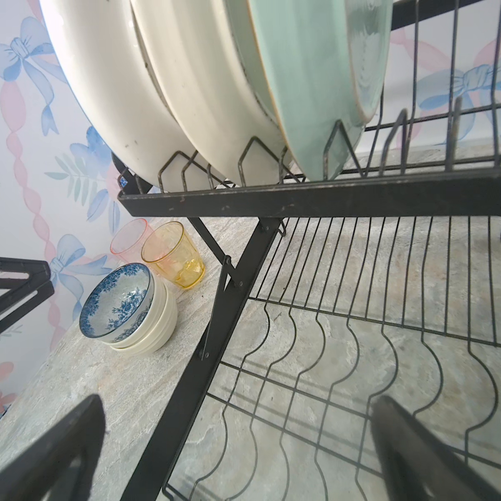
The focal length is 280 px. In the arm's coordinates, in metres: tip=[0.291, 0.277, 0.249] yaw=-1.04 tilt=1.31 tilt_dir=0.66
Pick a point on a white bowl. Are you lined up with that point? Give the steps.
White bowl: at (158, 329)
Spot straight below the gripper: below the picture
Offset right in the picture ≈ -0.199 m
Offset up in the picture ≈ 0.180 m
Picture right, in the arm's axes = (cos(yaw), sin(yaw)) = (cos(-1.04), sin(-1.04)) = (0.506, -0.862)
Picture up, in the arm's axes = (-sin(yaw), cos(yaw)) = (0.862, 0.506)
Move = offset right · picture right + offset up · picture up = -0.199 · (0.506, -0.862) + 0.180 · (0.862, 0.506) = (0.054, 0.263) m
Goal = tip + move = (0.291, 0.277) + (0.054, 0.263) = (0.345, 0.540) m
Distance to move = √(0.054² + 0.263²) = 0.268 m
Lined up (within 0.02 m)? 0.268 ≥ 0.02, so no
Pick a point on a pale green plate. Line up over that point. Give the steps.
Pale green plate: at (314, 86)
Spot straight below the gripper: below the picture
Offset right in the picture ≈ 0.058 m
Offset up in the picture ≈ 0.090 m
Picture right, in the arm's axes = (cos(yaw), sin(yaw)) = (cos(-1.04), sin(-1.04)) = (0.506, -0.862)
Picture up, in the arm's axes = (-sin(yaw), cos(yaw)) = (0.862, 0.506)
Move = offset right · picture right + offset up · picture up = 0.058 · (0.506, -0.862) + 0.090 · (0.862, 0.506) = (0.107, -0.004) m
Goal = tip + move = (0.291, 0.277) + (0.107, -0.004) = (0.398, 0.273) m
Distance to move = √(0.107² + (-0.004)²) = 0.107 m
Lined up to begin with (within 0.02 m)? 0.107 ≥ 0.02, so no
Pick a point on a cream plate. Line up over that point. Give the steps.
Cream plate: at (219, 86)
Spot straight below the gripper: below the picture
Offset right in the picture ≈ 0.020 m
Offset up in the picture ≈ 0.118 m
Picture right, in the arm's axes = (cos(yaw), sin(yaw)) = (cos(-1.04), sin(-1.04)) = (0.506, -0.862)
Picture up, in the arm's axes = (-sin(yaw), cos(yaw)) = (0.862, 0.506)
Move = offset right · picture right + offset up · picture up = 0.020 · (0.506, -0.862) + 0.118 · (0.862, 0.506) = (0.112, 0.042) m
Goal = tip + move = (0.291, 0.277) + (0.112, 0.042) = (0.403, 0.319) m
Distance to move = √(0.112² + 0.042²) = 0.120 m
Lined up to begin with (within 0.02 m)? 0.120 ≥ 0.02, so no
